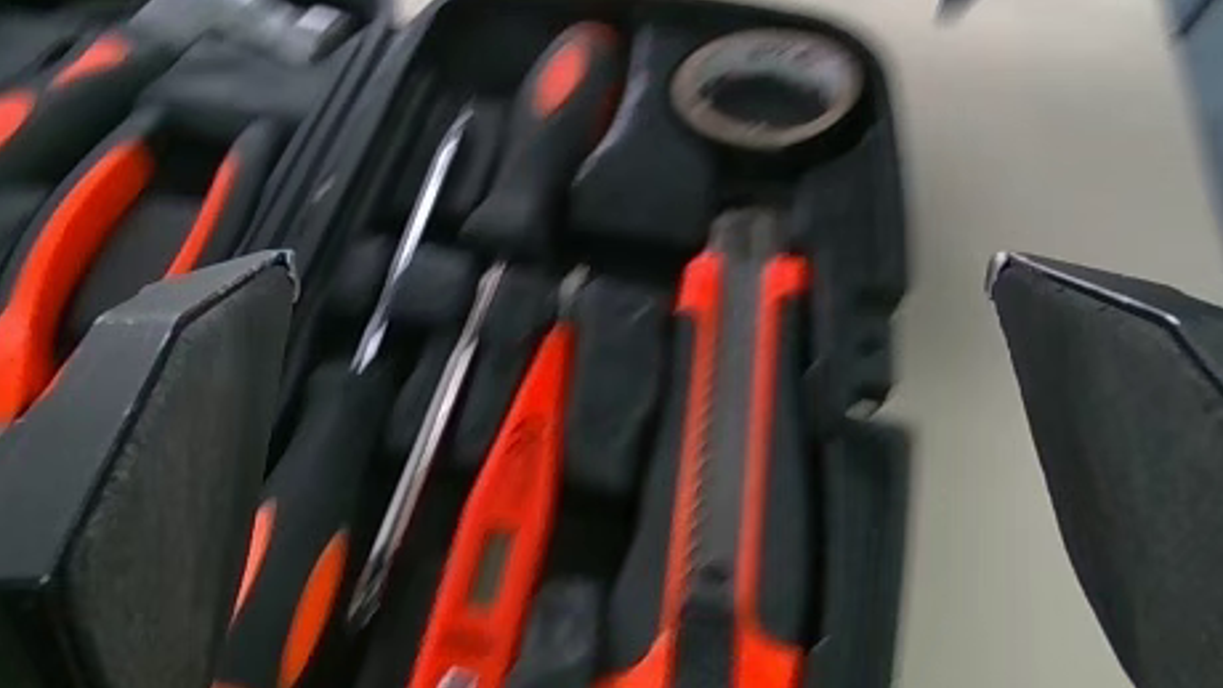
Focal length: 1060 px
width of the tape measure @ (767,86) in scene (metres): 0.053
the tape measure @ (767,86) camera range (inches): 11.7
